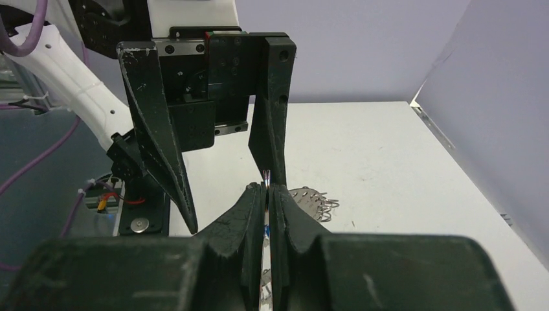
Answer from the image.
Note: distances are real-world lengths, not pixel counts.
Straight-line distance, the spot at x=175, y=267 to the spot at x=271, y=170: 180 mm.
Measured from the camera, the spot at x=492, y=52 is 655 mm away.
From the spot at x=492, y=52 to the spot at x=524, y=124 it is 184 mm.
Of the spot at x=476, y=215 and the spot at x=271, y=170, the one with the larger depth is the spot at x=476, y=215.
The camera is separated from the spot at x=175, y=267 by 34 mm.
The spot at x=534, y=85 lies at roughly 577 mm from the camera.
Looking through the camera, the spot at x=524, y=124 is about 602 mm away.
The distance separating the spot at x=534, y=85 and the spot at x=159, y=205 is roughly 790 mm.
